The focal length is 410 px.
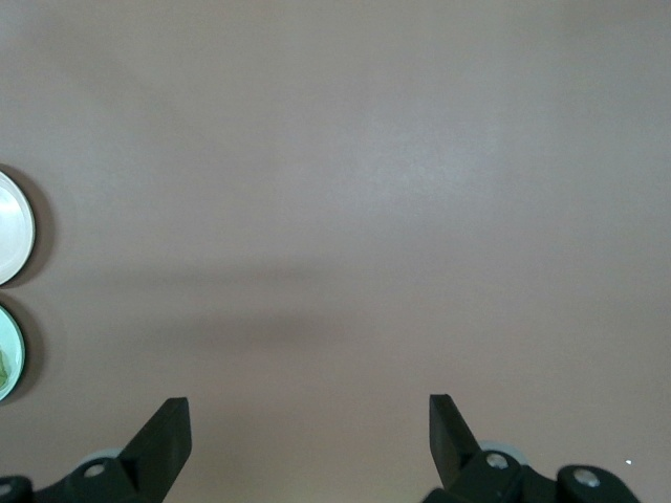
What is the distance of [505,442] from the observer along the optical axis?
65.4 cm

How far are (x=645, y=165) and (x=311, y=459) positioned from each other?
2.274ft

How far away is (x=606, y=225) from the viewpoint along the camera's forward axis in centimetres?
61.4

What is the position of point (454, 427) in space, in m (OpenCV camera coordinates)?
(0.035, 0.053, 0.122)

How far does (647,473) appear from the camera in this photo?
0.654m

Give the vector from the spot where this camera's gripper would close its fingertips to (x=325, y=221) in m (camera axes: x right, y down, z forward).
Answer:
(-0.008, -0.108, 0.459)

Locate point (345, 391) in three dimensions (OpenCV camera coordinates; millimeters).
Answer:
(12, 222, 650)

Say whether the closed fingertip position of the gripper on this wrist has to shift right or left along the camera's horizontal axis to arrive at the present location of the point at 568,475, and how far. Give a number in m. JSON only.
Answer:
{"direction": "right", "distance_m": 0.066}

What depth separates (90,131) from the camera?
61.6 cm

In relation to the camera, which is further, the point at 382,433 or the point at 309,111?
the point at 382,433

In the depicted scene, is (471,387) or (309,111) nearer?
(309,111)

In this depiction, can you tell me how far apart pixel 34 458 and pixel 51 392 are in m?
0.120

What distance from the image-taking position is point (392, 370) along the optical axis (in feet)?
2.115

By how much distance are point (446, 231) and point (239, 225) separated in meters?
0.317

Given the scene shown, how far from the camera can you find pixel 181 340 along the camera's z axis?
647mm

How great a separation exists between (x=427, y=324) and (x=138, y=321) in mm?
458

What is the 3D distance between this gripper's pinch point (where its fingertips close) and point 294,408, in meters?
0.530

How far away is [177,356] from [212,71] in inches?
17.57

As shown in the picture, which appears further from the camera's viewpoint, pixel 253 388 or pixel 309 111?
pixel 253 388

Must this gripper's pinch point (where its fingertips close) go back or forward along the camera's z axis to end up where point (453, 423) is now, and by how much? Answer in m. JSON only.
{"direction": "back", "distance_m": 0.040}

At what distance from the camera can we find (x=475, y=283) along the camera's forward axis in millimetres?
627

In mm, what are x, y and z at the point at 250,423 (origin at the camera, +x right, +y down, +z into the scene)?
(-143, 279, 659)

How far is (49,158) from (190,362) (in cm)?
38.4

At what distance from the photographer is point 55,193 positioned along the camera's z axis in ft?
2.055

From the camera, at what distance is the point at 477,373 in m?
0.642
